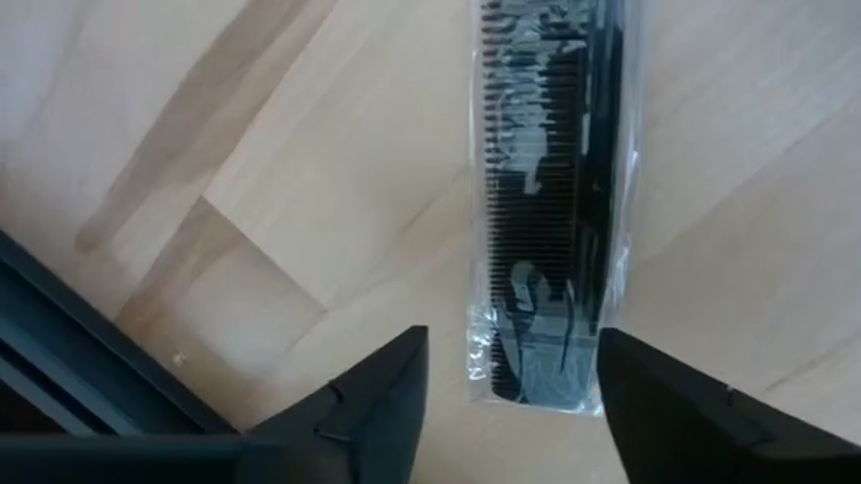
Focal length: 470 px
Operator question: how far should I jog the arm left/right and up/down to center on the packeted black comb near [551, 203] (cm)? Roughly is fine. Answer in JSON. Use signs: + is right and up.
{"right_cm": 1, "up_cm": 3}
